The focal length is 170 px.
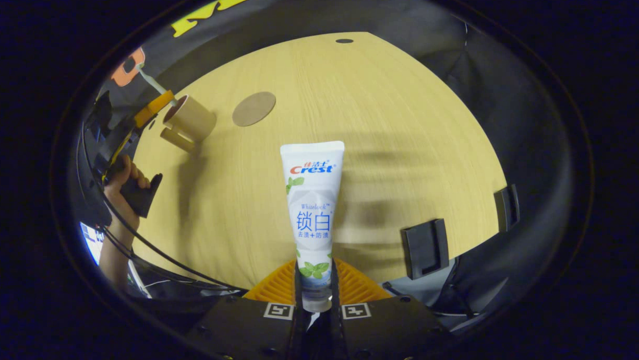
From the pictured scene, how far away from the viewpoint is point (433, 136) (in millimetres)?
181

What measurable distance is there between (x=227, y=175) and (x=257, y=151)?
5.9cm

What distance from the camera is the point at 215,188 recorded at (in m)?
0.21

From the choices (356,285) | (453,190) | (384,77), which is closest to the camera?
(356,285)

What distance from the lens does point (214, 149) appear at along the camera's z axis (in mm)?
232

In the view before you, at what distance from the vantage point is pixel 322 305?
10.2 cm

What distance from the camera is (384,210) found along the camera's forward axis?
0.17 metres

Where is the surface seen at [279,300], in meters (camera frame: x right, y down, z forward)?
(-0.022, 0.075, 0.068)

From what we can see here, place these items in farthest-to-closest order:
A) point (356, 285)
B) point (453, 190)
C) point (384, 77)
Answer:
point (384, 77)
point (453, 190)
point (356, 285)

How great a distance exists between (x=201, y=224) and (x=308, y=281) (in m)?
0.20

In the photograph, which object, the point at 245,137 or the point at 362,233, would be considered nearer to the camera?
the point at 362,233

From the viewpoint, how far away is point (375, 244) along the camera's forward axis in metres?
0.16

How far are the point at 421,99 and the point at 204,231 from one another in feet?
1.32

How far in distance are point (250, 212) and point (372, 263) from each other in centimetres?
15.8

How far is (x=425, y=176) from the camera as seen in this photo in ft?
0.55

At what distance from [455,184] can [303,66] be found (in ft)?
1.12

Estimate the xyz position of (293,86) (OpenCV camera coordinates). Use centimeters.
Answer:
(-4.4, -17.8, 24.0)

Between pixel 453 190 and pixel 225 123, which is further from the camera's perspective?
pixel 225 123

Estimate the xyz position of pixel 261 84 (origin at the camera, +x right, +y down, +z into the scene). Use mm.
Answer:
(-111, -206, 257)

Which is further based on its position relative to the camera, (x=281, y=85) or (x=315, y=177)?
(x=281, y=85)

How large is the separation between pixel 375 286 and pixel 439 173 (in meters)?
0.17

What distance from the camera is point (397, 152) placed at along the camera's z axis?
183 mm

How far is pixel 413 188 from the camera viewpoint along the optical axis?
0.17 metres
